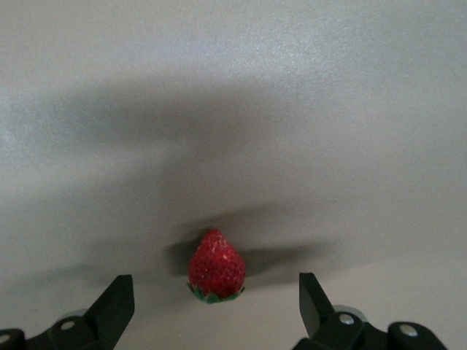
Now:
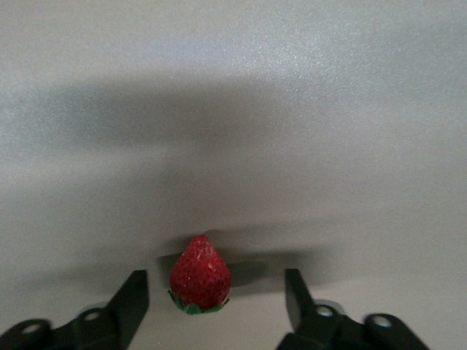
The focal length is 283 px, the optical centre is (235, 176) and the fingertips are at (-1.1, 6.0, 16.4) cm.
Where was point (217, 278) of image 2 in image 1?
[232, 268]
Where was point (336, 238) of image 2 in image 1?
[342, 223]
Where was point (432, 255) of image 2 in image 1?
[435, 233]
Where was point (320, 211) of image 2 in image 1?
[325, 199]
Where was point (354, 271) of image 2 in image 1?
[361, 254]
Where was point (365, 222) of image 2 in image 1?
[368, 206]
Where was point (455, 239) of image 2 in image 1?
[456, 216]
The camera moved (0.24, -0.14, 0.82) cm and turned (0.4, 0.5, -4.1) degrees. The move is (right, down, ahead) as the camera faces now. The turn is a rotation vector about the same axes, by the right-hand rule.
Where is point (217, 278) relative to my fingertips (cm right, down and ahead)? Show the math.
Same point in image 1: (232, 268)
Lens distortion: small
With the camera's turn undone = (232, 268) rotated by (-0.4, -0.5, 4.1) degrees = (223, 270)
Shift in y = 270 - 278 = -8 px, too small to triangulate
Depth by eye ≈ 13.8 cm
Right of the camera = (x - centre x) * depth / focal length = (217 - 235) * 13.8 / 283 = -0.9 cm
Down from the camera = (y - centre y) * depth / focal length = (278 - 176) * 13.8 / 283 = 5.0 cm
From the fingertips = (right, down, depth) - fingertips = (-0.9, 5.0, 13.8) - (-1.1, 6.0, 16.4) = (0.2, -1.0, -2.6) cm
If I closed now, would that point be between the fingertips? maybe
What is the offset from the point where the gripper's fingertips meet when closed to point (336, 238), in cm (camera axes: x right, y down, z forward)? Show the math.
Same point in image 1: (342, 223)
Lens distortion: small
With the camera's turn undone = (342, 223) rotated by (-0.4, -0.5, 4.1) degrees = (336, 232)
Shift in y = 232 - 238 = -6 px, too small to triangulate
Depth by eye ≈ 15.4 cm
Right of the camera = (x - centre x) * depth / focal length = (336 - 235) * 15.4 / 283 = 5.5 cm
Down from the camera = (y - centre y) * depth / focal length = (238 - 176) * 15.4 / 283 = 3.4 cm
From the fingertips = (right, down, depth) - fingertips = (5.5, 3.4, 15.4) - (-1.1, 6.0, 16.4) = (6.6, -2.6, -1.0) cm
If I closed now, would that point be between the fingertips? no
